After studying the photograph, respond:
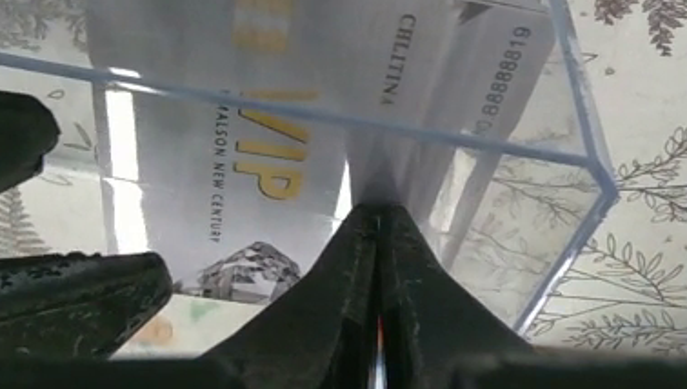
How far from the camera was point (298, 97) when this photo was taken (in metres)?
0.127

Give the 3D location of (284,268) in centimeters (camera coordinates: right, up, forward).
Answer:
(-1.2, -1.5, 16.3)

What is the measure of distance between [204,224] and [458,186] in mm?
50

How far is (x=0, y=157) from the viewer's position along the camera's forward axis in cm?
13.7

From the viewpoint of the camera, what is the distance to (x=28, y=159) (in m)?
0.141

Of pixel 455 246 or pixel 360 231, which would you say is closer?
pixel 360 231

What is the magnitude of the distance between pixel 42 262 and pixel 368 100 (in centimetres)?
5.4

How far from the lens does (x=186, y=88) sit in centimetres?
12.8

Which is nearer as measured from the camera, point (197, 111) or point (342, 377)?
point (342, 377)

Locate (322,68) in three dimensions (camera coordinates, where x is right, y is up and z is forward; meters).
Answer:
(-0.003, 0.020, 0.123)

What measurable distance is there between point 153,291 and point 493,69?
6.3 cm

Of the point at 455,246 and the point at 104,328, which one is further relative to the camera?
the point at 455,246

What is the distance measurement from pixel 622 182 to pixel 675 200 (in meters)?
0.015

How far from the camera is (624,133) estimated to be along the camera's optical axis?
6.77 inches

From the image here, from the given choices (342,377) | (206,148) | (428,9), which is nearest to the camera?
(342,377)

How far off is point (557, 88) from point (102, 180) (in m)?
0.114

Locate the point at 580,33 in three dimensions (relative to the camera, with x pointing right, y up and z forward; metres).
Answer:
(0.048, 0.032, 0.153)

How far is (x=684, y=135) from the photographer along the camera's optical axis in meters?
0.171

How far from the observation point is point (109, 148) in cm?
14.2

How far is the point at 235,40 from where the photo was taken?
0.120 metres

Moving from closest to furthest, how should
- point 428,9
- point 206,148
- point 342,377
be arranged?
point 342,377
point 428,9
point 206,148

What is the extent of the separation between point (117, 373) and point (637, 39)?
14.2 centimetres

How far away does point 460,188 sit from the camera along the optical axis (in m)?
0.141
